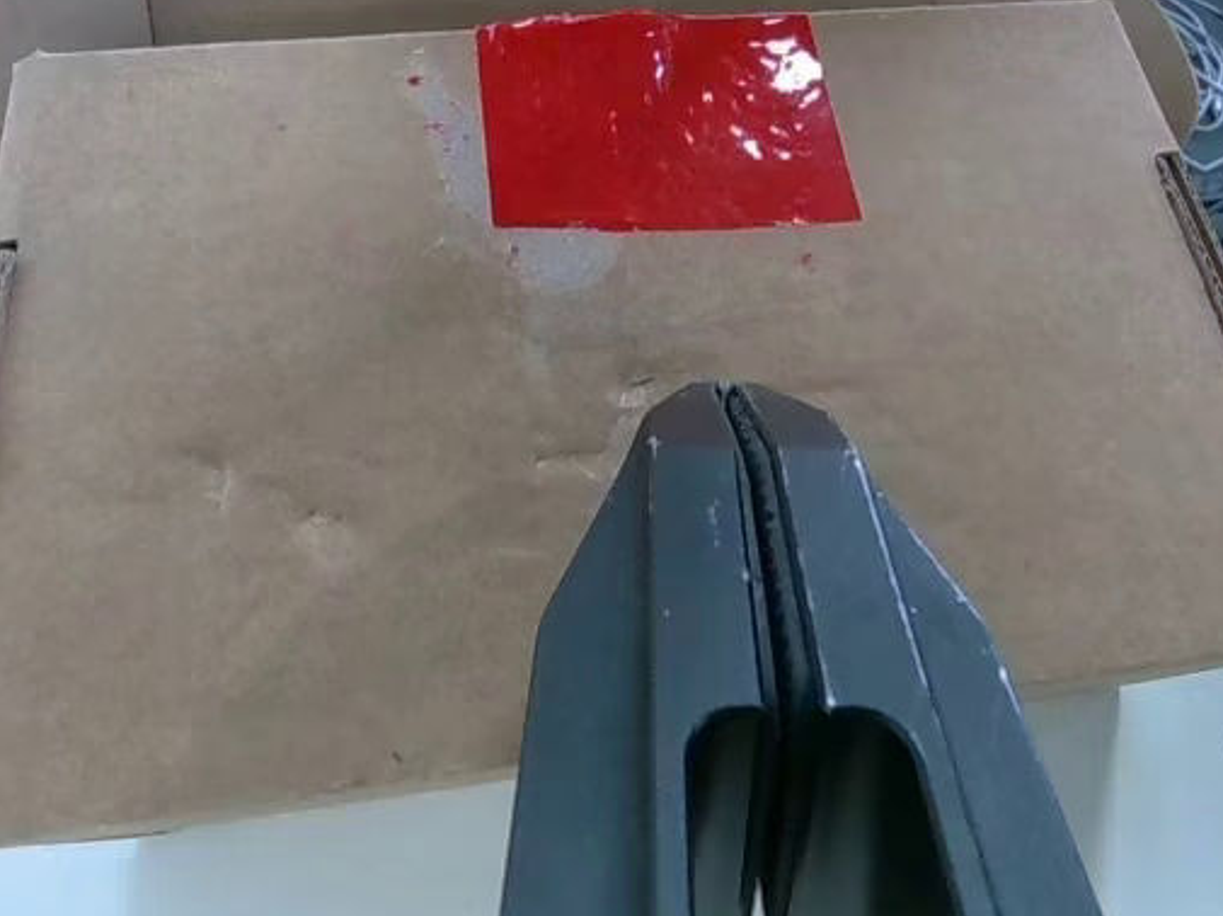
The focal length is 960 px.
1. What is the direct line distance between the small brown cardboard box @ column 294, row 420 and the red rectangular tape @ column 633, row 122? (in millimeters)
50 mm
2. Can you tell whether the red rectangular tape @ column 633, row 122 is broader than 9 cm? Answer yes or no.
no
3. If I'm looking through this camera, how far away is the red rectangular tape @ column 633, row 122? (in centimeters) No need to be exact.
11 cm
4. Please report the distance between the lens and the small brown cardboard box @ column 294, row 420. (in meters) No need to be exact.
0.09 m
